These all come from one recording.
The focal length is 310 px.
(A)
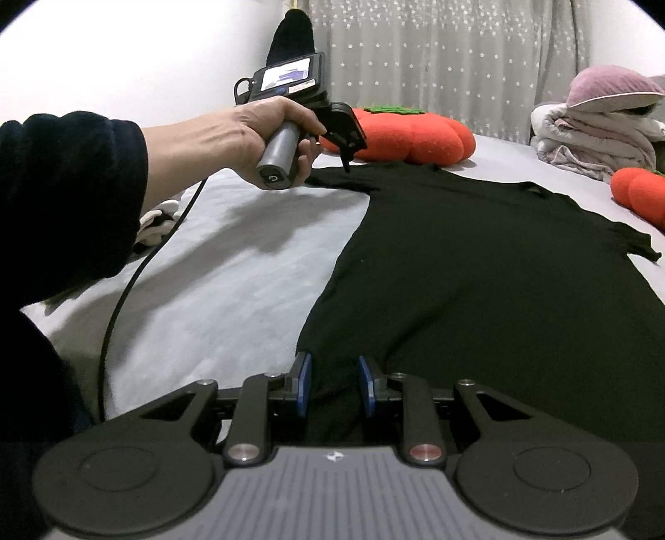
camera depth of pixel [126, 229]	6.9 inches
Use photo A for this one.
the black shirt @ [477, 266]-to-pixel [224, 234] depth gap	2.4 inches
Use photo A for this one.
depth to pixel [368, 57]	82.5 inches
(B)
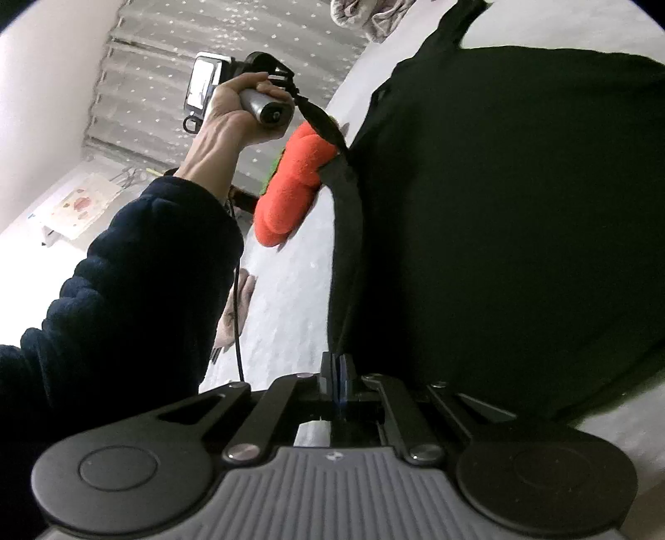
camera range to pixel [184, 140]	96.3 inches
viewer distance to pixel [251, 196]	113.5 inches
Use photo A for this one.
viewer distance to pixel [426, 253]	10.7 inches
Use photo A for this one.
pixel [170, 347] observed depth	7.0 inches
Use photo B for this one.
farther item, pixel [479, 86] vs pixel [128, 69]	pixel [128, 69]
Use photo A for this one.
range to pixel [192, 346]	7.1 inches
